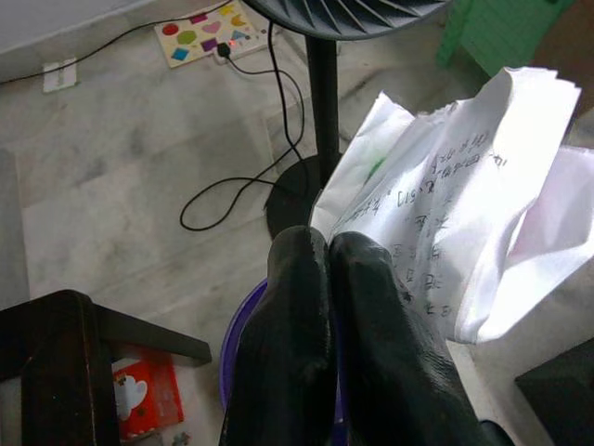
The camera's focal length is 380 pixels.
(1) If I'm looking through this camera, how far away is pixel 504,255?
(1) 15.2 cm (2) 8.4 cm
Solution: 2
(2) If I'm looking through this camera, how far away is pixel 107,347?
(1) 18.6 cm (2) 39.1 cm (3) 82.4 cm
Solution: 2
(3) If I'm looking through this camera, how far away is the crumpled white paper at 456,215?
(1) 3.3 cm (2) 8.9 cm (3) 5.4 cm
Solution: 2
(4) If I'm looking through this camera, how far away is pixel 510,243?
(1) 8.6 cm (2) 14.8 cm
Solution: 1
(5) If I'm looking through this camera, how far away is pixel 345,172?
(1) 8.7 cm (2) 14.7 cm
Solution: 2
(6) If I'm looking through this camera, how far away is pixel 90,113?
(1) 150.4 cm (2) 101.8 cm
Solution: 2
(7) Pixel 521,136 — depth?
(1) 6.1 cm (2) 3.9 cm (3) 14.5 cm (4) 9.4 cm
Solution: 4
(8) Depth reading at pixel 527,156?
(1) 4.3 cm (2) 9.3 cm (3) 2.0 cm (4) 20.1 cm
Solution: 2
